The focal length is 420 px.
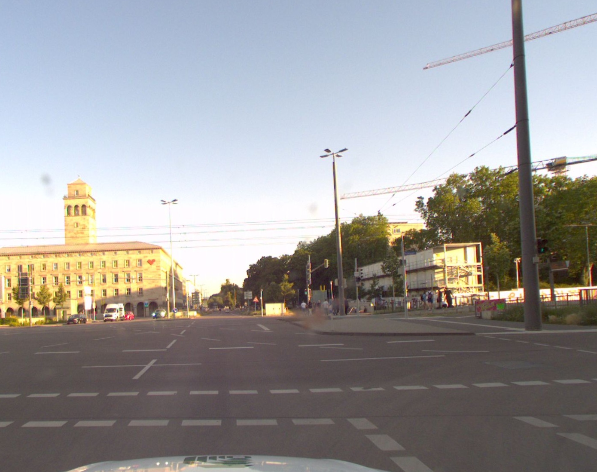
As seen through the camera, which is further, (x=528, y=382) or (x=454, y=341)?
(x=454, y=341)

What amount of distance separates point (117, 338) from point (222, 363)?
10.5 m

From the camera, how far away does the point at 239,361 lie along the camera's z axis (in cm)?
1014

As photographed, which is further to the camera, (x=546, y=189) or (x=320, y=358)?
(x=546, y=189)

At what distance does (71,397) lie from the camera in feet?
19.9

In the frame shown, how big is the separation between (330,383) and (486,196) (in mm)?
75870

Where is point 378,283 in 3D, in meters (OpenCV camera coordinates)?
(12.70, 8.06, 74.01)

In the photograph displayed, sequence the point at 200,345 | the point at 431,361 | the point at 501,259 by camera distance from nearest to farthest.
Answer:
the point at 431,361, the point at 200,345, the point at 501,259

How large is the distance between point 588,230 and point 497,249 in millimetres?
32814

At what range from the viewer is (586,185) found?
71810 millimetres

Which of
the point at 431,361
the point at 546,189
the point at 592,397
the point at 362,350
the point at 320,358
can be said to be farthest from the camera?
the point at 546,189

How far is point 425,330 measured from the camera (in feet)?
53.4

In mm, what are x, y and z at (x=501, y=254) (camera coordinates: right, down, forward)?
(17288, 1970, 41563)

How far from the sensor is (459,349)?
11.9m

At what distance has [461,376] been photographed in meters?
8.20

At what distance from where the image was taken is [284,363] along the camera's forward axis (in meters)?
9.70

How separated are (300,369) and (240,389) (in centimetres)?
222

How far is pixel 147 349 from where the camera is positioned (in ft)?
42.5

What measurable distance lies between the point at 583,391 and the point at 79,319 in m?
59.7

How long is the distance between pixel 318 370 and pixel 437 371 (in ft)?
7.54

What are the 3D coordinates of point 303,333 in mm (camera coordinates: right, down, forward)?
(142, 4096, 17729)

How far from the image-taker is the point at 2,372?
8360 mm

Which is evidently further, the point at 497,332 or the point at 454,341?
the point at 497,332
